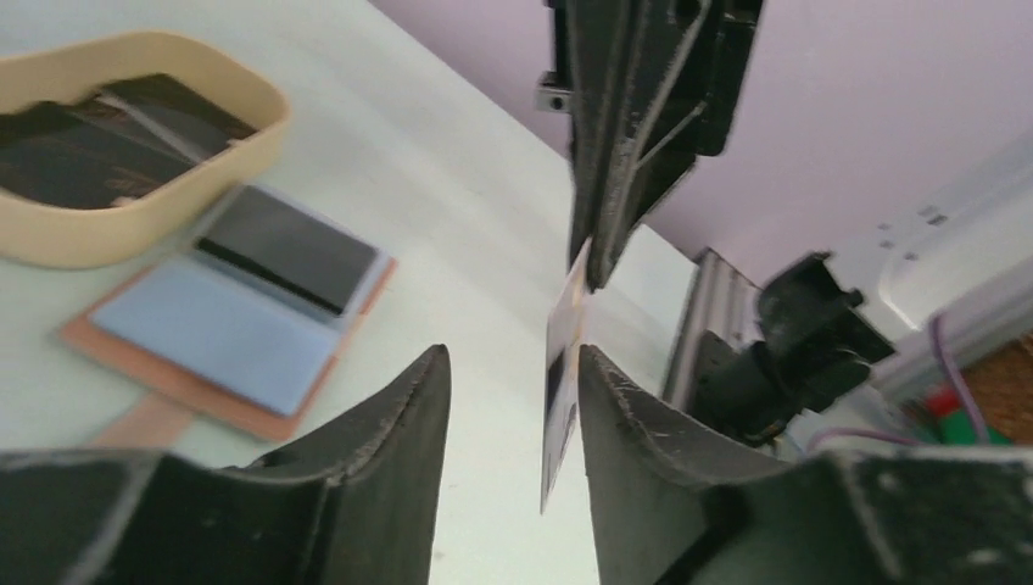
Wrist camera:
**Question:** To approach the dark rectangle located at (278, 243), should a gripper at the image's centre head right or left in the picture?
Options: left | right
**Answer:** left

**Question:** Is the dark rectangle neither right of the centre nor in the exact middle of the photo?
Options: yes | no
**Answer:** yes

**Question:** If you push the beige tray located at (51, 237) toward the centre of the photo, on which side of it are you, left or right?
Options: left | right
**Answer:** left

